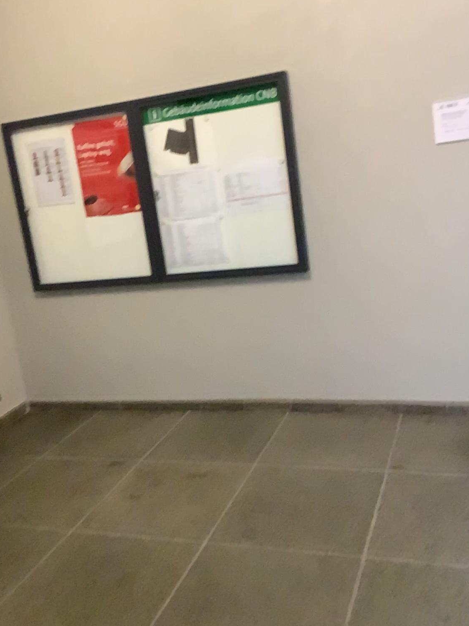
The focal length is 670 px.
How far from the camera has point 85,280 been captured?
14.5 feet

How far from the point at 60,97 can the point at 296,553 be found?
3033 millimetres

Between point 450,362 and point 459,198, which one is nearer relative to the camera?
point 459,198

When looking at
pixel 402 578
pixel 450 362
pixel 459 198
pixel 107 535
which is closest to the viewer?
pixel 402 578

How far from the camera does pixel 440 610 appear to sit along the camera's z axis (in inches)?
90.7

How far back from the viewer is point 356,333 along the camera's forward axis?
12.8 ft

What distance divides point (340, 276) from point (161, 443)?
1420mm

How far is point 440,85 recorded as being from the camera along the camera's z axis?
11.1 ft

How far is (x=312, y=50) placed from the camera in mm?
3556

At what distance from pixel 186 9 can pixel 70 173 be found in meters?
1.27

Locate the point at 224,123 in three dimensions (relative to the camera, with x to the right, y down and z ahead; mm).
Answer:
(-61, -1104, 3830)

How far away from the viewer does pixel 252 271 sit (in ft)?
13.1

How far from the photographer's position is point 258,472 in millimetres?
3420

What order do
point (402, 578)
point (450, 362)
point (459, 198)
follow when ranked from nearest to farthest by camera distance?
point (402, 578), point (459, 198), point (450, 362)

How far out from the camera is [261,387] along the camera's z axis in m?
4.18

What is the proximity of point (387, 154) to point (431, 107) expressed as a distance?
323 millimetres

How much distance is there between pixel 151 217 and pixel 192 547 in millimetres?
2050

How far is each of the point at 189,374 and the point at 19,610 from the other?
6.40 ft

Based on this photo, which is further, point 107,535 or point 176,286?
point 176,286

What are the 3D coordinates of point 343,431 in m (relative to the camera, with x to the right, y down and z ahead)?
(0.60, 0.66, 3.74)

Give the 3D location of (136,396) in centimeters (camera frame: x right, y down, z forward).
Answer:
(-66, 56, 451)

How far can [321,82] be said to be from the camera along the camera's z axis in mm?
3588

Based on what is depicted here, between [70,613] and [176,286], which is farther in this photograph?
[176,286]
